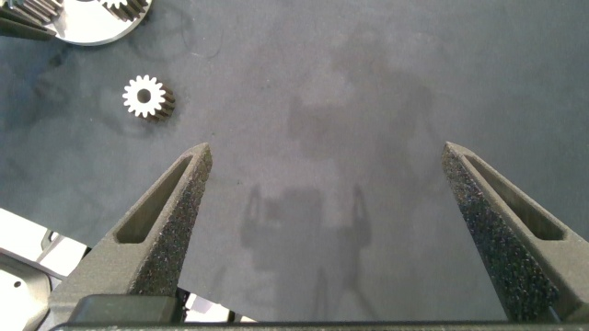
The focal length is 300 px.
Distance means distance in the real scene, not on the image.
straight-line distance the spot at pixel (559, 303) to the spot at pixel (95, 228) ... 36 cm
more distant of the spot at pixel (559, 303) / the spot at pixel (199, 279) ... the spot at pixel (199, 279)
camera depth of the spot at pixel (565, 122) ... 32 cm
